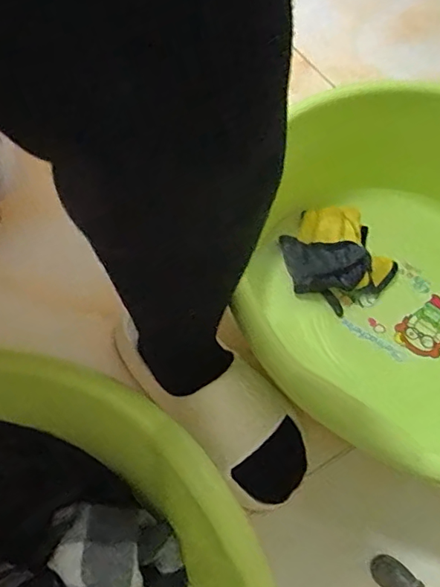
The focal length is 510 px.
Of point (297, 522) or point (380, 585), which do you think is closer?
point (380, 585)

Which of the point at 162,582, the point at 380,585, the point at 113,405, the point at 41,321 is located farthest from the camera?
the point at 41,321

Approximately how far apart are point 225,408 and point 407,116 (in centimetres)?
39.0

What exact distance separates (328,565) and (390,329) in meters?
0.267

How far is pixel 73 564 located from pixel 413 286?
1.605ft

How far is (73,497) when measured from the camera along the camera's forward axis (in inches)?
17.53

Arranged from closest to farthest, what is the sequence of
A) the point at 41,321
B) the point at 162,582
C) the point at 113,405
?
the point at 113,405 → the point at 162,582 → the point at 41,321

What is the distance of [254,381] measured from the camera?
0.530 m

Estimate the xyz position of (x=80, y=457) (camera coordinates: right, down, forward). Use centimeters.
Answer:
(-12.9, 15.1, 46.8)

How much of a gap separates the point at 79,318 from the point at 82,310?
11 mm

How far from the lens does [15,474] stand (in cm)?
43.8

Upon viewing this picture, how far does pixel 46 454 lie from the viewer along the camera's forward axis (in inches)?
17.97

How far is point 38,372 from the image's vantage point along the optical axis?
395mm

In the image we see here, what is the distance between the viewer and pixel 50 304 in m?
0.623

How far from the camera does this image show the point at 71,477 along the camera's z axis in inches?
17.90

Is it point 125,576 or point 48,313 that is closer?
point 125,576

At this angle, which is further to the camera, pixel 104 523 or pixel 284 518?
pixel 284 518

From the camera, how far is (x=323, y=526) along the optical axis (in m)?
0.534

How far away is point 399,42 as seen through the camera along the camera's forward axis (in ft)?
3.833

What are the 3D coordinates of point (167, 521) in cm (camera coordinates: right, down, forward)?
(-4.6, 20.0, 44.6)

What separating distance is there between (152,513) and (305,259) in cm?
34.3

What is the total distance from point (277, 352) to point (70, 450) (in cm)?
21.3

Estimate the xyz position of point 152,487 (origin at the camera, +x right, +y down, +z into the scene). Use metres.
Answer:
(-0.058, 0.166, 0.435)
